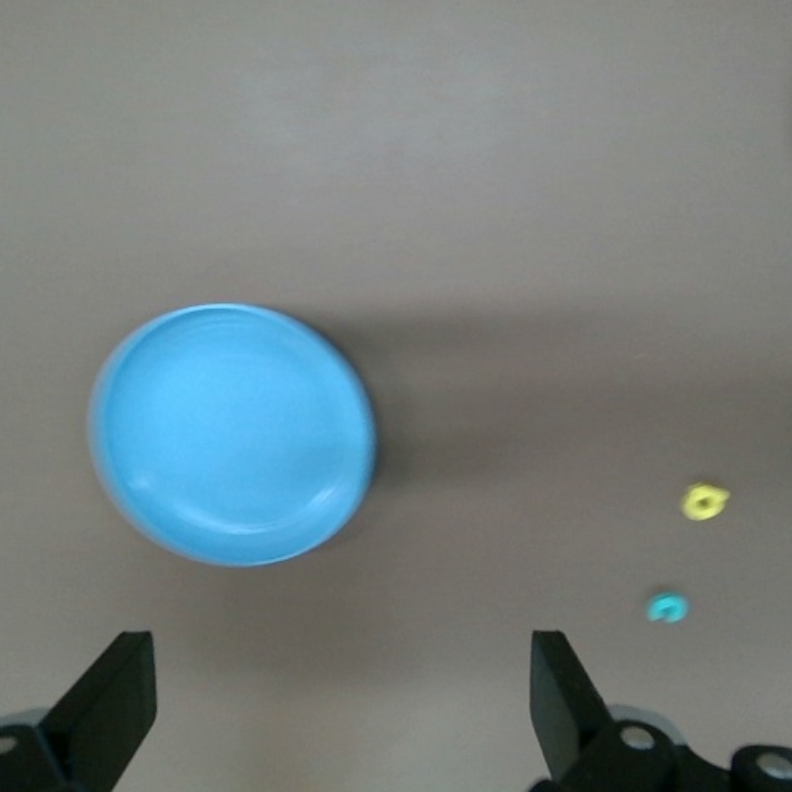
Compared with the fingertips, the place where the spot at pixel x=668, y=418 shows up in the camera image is higher.
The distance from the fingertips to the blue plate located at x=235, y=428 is 33 cm.
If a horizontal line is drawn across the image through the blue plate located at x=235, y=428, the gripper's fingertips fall below it.
